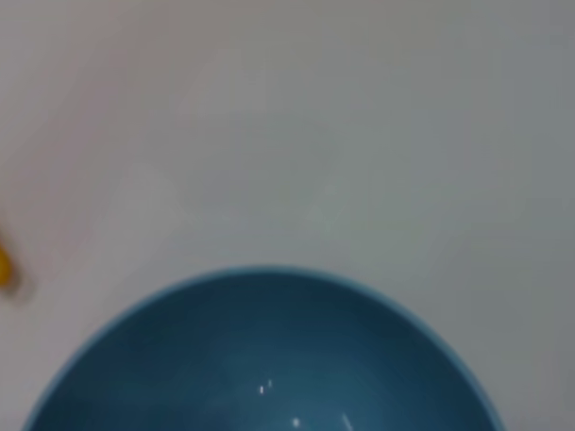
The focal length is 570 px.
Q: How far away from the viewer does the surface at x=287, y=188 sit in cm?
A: 31.2 cm
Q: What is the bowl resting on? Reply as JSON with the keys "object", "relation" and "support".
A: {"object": "bowl", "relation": "on", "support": "pale flat surface"}
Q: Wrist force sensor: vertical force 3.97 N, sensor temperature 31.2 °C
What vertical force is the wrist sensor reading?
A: 3.97 N
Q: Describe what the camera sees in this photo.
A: A dark blue, rounded bowl fills much of the bottom of the view, with a few small bright glints inside it. It sits on a plain, pale greyish surface. A small part of something yellow-orange shows at the left edge, and the picture is a little blurry.
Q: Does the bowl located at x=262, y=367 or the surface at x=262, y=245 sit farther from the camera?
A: The surface at x=262, y=245
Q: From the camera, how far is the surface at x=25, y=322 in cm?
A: 27.7 cm
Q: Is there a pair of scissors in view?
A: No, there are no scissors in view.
